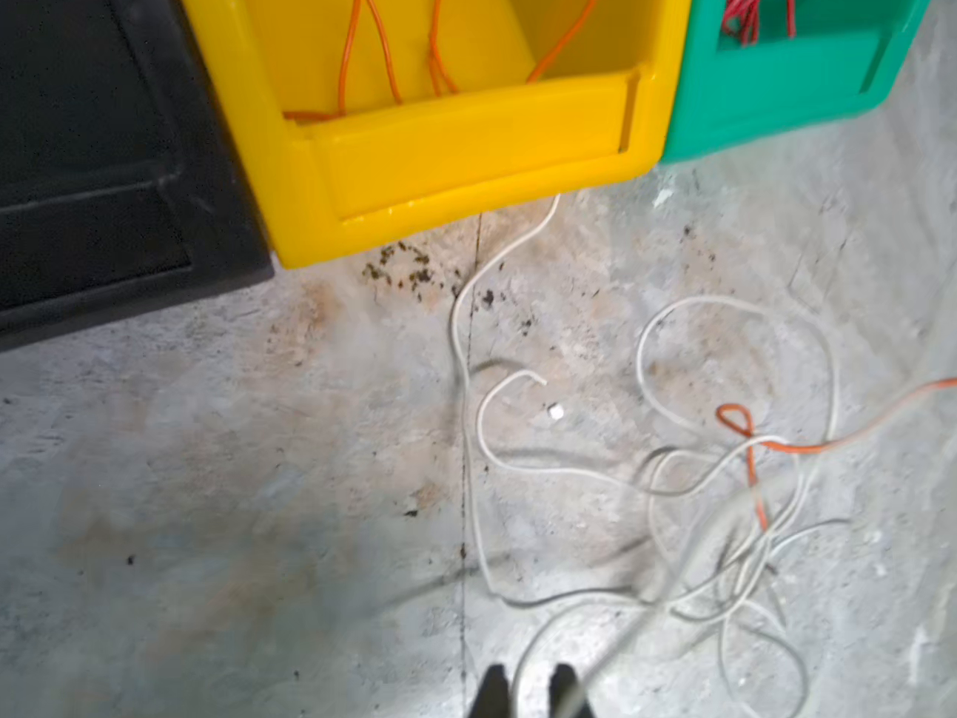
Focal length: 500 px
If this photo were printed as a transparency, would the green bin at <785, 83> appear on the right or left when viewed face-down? left
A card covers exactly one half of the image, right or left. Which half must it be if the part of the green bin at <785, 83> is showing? left
